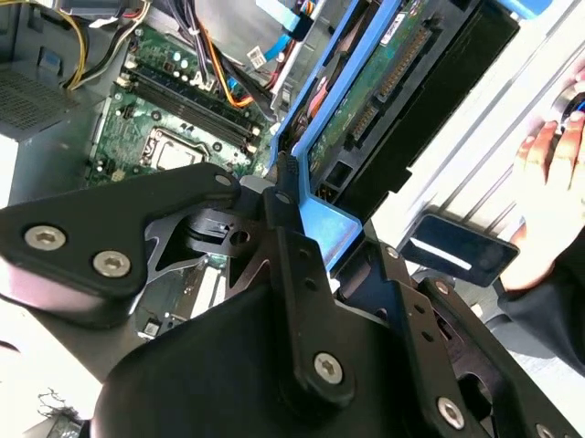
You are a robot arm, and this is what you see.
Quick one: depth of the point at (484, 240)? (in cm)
49.5
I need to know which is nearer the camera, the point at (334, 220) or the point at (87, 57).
point at (334, 220)
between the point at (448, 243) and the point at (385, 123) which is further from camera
point at (448, 243)
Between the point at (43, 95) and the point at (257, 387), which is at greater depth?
point at (43, 95)
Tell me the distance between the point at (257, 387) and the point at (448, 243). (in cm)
48.8
